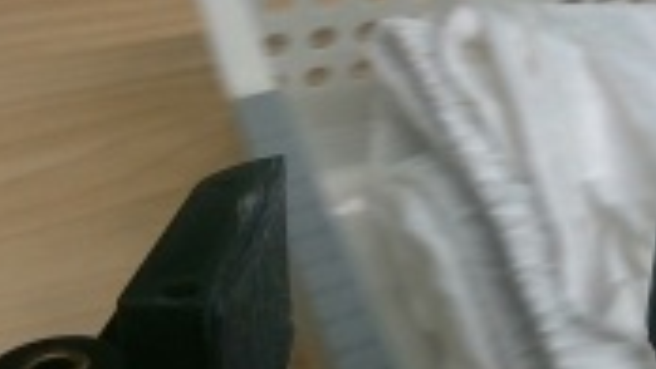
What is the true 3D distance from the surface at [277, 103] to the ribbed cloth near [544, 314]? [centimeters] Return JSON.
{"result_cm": 7.0}

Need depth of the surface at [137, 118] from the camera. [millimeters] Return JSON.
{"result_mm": 271}

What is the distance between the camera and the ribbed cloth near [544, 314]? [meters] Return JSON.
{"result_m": 0.166}

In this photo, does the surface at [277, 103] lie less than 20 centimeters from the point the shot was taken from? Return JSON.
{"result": true}

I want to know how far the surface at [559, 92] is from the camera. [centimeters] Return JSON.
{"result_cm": 19.5}

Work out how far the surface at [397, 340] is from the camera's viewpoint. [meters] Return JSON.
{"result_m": 0.231}

